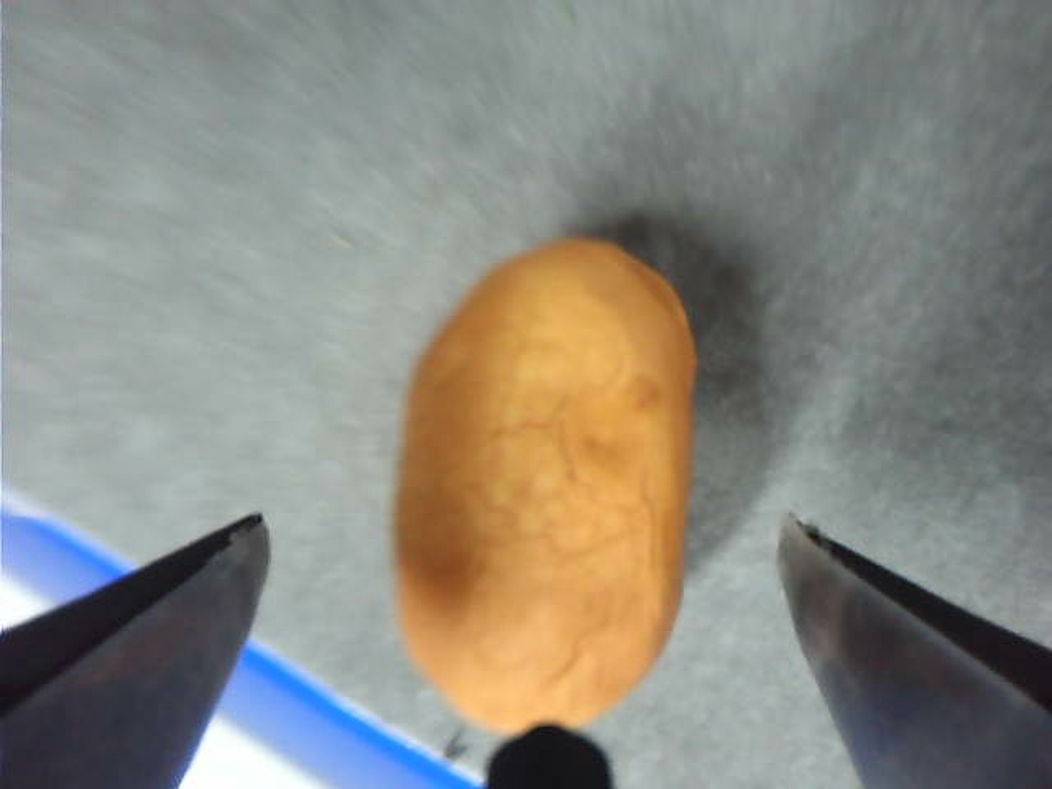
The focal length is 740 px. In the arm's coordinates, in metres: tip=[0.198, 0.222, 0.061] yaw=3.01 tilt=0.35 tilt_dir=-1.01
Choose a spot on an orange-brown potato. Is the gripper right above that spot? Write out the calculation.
Orange-brown potato: pixel (549, 495)
Where the gripper would land: (544, 570)
Error right in the image: about 0.000 m
Error up in the image: about 0.012 m
Image right, in the arm's axes = (cos(yaw), sin(yaw)) = (cos(3.01), sin(3.01)) = (-0.991, 0.131)
Image up, in the arm's axes = (-sin(yaw), cos(yaw)) = (-0.131, -0.991)
Move = error right * image right + error up * image up = 0.000 * (-0.991, 0.131) + 0.012 * (-0.131, -0.991) = (-0.002, -0.012) m
Goal = tip + move = (0.198, 0.222) + (-0.002, -0.012) = (0.196, 0.210) m
Distance to move = sqrt((-0.002)^2 + (-0.012)^2) = 0.012 m
Lined up (within 0.02 m)? 0.012 < 0.02, so yes
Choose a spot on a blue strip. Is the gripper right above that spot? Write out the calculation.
Blue strip: pixel (327, 707)
Where the gripper would land: (544, 570)
Error right in the image: about -0.071 m
Error up in the image: about -0.065 m
Image right, in the arm's axes = (cos(yaw), sin(yaw)) = (cos(3.01), sin(3.01)) = (-0.991, 0.131)
Image up, in the arm's axes = (-sin(yaw), cos(yaw)) = (-0.131, -0.991)
Move = error right * image right + error up * image up = -0.071 * (-0.991, 0.131) + (-0.065) * (-0.131, -0.991) = (0.079, 0.055) m
Goal = tip + move = (0.198, 0.222) + (0.079, 0.055) = (0.277, 0.277) m
Distance to move = sqrt(0.079^2 + 0.055^2) = 0.096 m
Lined up (within 0.02 m)? 0.096 >= 0.02, so no
